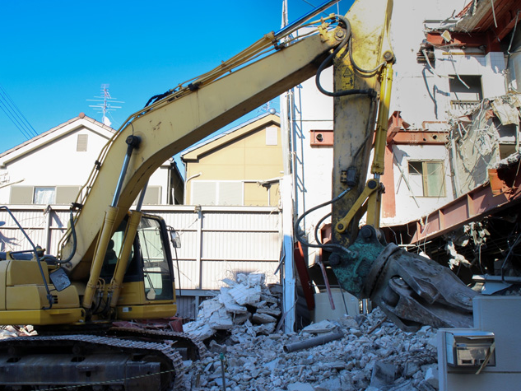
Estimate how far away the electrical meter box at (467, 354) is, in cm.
317.4
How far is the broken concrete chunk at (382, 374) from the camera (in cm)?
528.5
